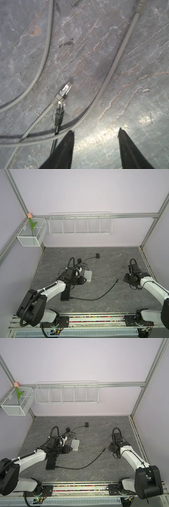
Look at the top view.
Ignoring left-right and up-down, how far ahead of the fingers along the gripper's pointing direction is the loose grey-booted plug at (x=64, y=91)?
Only counting the approach direction, the loose grey-booted plug at (x=64, y=91) is forward of the fingertip plane by 6.5 centimetres.

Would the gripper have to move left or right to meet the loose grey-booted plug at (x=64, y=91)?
To bring the tool in line with the loose grey-booted plug at (x=64, y=91), nudge it left.

